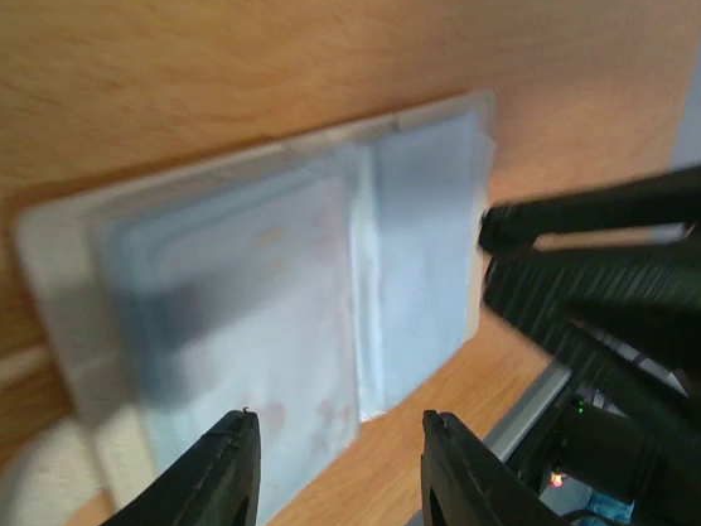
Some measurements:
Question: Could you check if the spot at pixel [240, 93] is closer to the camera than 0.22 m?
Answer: Yes

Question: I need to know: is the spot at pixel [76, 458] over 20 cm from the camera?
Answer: No

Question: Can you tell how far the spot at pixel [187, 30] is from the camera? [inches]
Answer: 3.7 in

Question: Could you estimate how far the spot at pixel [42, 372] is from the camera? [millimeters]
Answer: 89 mm

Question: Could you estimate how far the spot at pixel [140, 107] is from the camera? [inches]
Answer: 3.5 in

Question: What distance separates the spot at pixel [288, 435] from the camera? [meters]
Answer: 0.142 m

